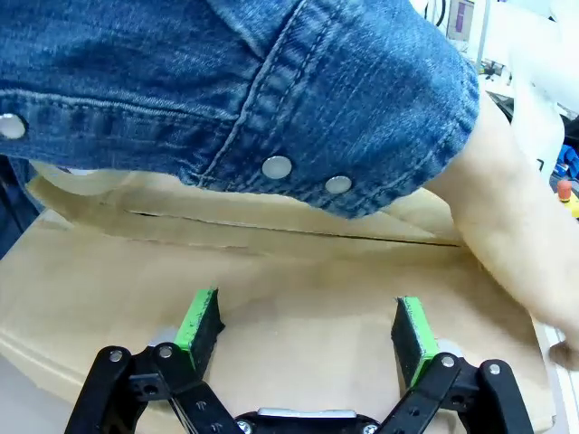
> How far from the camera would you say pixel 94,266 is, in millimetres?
Approx. 173 millimetres
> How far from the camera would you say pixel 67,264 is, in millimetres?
Approx. 172 millimetres
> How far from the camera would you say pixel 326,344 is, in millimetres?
Approx. 138 millimetres
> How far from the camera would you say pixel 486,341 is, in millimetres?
Approx. 132 millimetres
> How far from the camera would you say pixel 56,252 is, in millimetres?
Approx. 178 millimetres
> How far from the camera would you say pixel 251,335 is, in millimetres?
Approx. 142 millimetres
